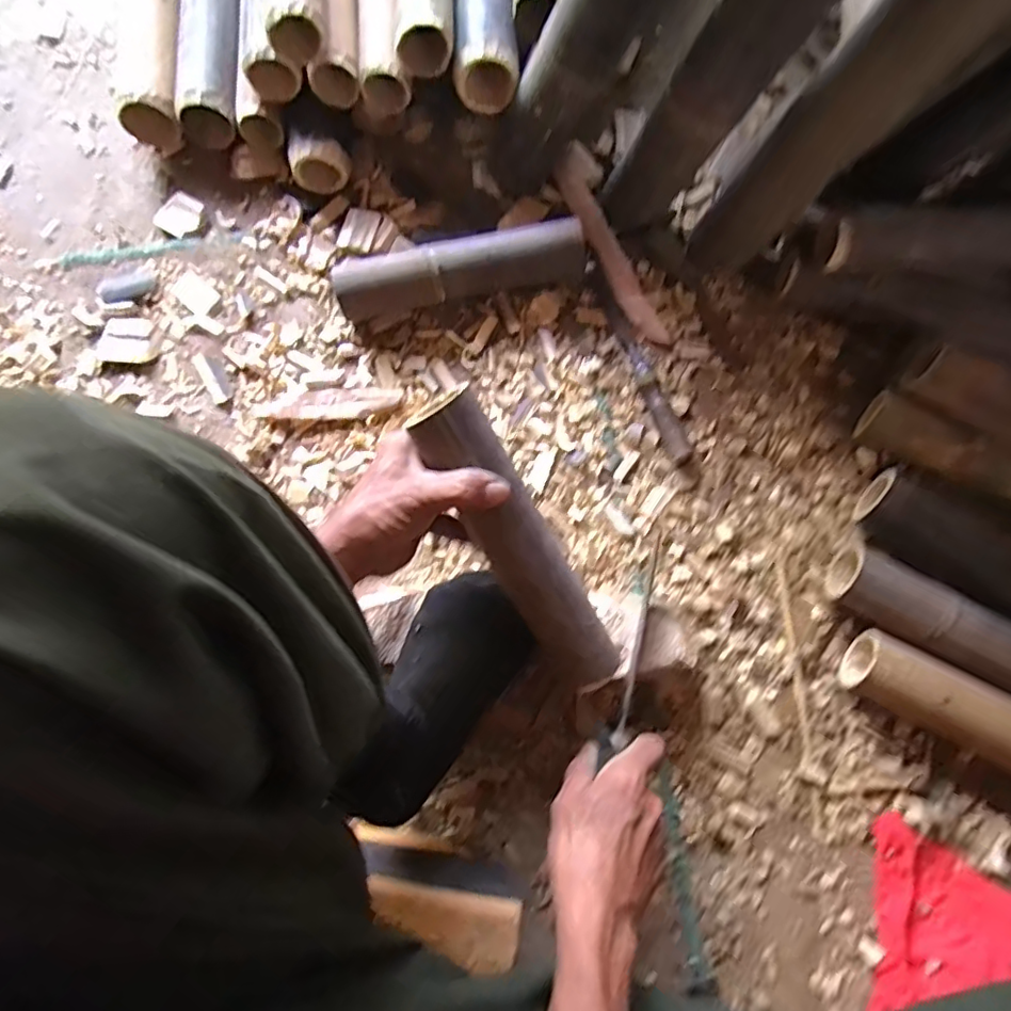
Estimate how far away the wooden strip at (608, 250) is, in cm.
67.7
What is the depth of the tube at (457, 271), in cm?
66.0
